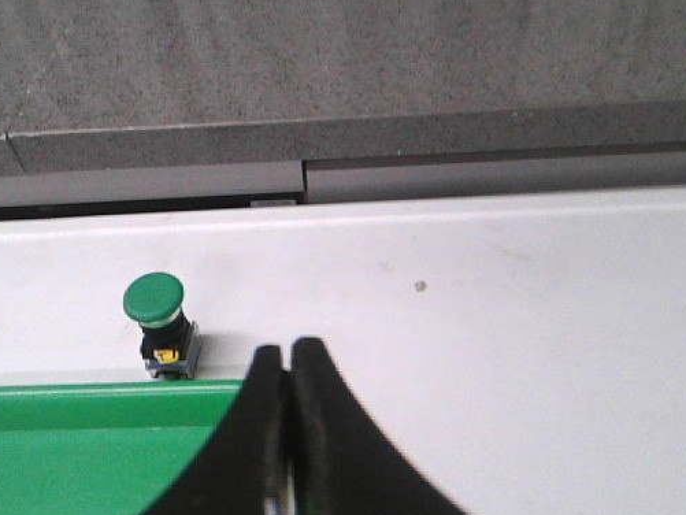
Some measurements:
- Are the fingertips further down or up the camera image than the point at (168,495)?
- Up.
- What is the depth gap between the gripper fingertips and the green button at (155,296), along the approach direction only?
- 0.27 metres.
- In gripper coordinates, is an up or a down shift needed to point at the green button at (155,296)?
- Down.
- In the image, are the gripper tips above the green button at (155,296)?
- No.
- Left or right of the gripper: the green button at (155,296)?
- Left.
